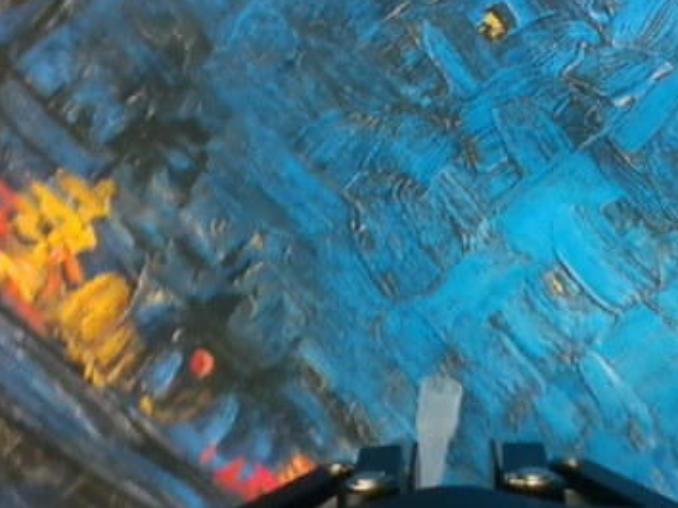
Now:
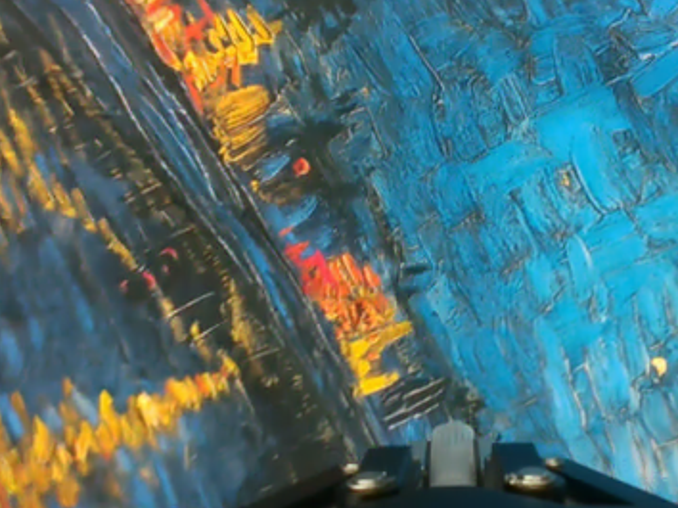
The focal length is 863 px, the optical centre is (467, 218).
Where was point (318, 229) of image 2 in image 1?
[250, 436]
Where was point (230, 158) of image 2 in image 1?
[103, 378]
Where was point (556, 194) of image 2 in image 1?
[549, 306]
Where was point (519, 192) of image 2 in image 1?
[501, 315]
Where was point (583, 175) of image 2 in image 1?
[577, 272]
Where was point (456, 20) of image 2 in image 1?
[353, 115]
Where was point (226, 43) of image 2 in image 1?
[46, 228]
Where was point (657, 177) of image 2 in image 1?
[675, 248]
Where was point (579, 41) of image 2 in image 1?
[527, 102]
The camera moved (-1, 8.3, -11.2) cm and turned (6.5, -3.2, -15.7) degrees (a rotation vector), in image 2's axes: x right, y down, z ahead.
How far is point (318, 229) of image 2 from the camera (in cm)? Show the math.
Match in image 1: (250, 436)
Lens distortion: small
Corrected for the turn = (250, 436) rotated by (-6.5, 3.2, 15.7) degrees = (229, 476)
Disparity in y = 476 - 229 = 247 px
Pixels from centre = 476 - 218 = 258 px
Depth = (focal length * move down - pixels from centre * move ahead) / disparity = (863 * 8.3 - 258 * (-11.2)) / 247 = (7162.9 - (-2889.6)) / 247 = 10052.5 / 247 = 40.7 cm
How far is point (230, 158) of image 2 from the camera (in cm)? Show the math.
Match in image 1: (103, 378)
Lens distortion: small
Corrected for the turn = (103, 378) rotated by (-6.5, 3.2, 15.7) degrees = (108, 377)
Disparity in y = 377 - 158 = 219 px
Pixels from centre = 377 - 218 = 159 px
Depth = (focal length * move down - pixels from centre * move ahead) / disparity = (863 * 8.3 - 159 * (-11.2)) / 219 = (7162.9 - (-1780.8)) / 219 = 8943.7 / 219 = 40.8 cm
